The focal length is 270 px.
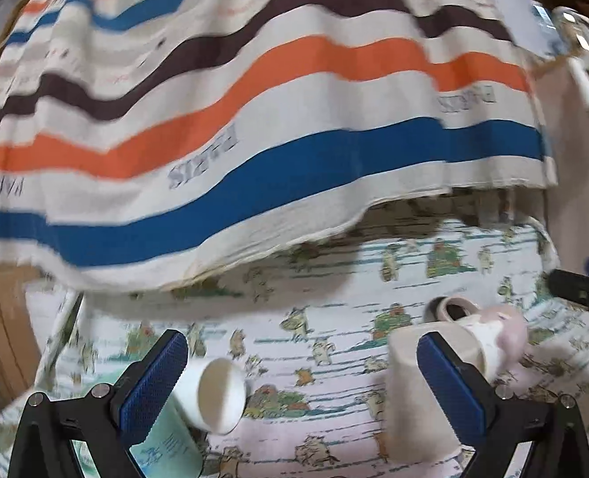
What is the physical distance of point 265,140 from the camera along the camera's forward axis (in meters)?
0.28

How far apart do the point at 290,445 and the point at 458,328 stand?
0.18m

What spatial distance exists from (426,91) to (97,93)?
0.56m

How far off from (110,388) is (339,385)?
0.916 feet

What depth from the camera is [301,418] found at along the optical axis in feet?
0.77

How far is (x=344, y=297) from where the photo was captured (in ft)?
1.28

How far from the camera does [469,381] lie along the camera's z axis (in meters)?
0.07

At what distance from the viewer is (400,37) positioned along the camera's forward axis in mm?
313

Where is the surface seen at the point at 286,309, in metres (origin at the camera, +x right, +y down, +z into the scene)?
(-0.011, 0.101, 0.387)

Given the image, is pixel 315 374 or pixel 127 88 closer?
pixel 315 374

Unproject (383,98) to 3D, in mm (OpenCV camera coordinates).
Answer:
(126, -203, 340)

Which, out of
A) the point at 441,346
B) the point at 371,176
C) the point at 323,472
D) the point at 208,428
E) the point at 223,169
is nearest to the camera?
the point at 441,346

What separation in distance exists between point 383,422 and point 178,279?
0.27 meters

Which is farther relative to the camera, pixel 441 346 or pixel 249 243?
pixel 249 243

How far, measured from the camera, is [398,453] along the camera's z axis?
0.16m

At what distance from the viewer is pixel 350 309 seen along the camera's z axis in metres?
0.39

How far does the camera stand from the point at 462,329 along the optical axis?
0.558 feet

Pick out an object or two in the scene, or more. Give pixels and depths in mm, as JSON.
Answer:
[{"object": "mug", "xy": [499, 339], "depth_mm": 196}, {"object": "tall cream cup", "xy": [417, 401], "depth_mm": 142}, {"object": "teal cup", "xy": [169, 454], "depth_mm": 136}, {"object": "small white cup", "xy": [217, 394], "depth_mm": 251}]
